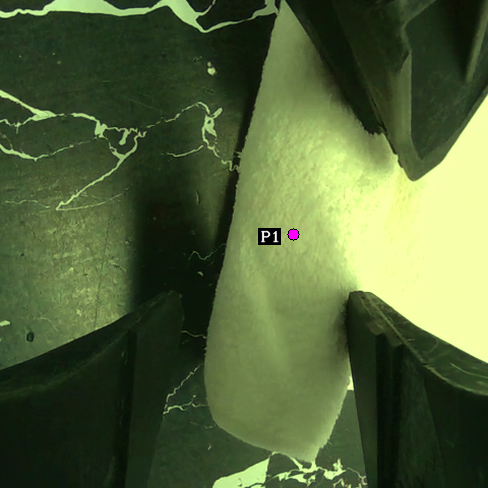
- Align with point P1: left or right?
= right
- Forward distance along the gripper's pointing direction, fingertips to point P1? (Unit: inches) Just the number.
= 0.6
